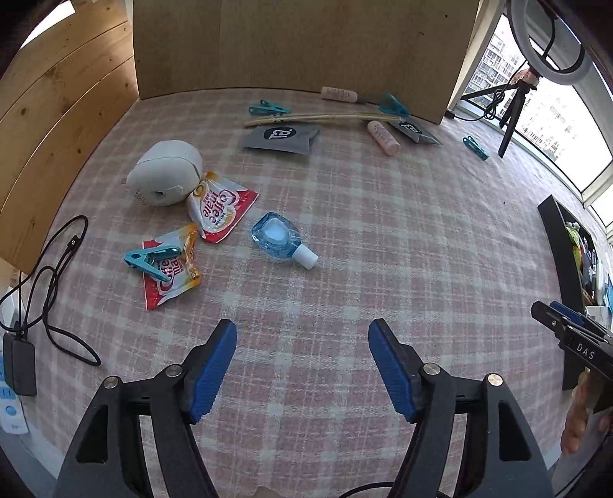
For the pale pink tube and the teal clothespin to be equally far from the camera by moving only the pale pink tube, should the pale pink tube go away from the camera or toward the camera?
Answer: Toward the camera.
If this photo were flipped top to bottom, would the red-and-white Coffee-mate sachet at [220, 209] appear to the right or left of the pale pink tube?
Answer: Left.
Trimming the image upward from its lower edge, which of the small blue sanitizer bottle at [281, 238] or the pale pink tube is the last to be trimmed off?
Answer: The pale pink tube.
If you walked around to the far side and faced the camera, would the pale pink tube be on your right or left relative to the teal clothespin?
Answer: Left.
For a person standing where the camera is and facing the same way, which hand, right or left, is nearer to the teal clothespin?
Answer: Left.
